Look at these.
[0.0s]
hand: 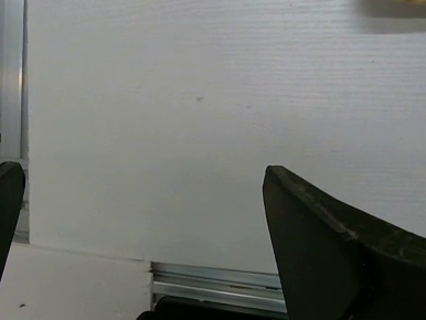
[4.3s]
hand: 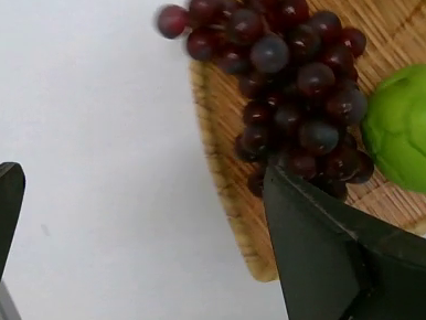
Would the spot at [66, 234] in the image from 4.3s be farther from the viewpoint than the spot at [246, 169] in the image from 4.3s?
yes
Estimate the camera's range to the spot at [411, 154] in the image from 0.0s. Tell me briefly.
Approximately 318 mm.
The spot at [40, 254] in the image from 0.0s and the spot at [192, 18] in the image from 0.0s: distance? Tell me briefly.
~237 mm
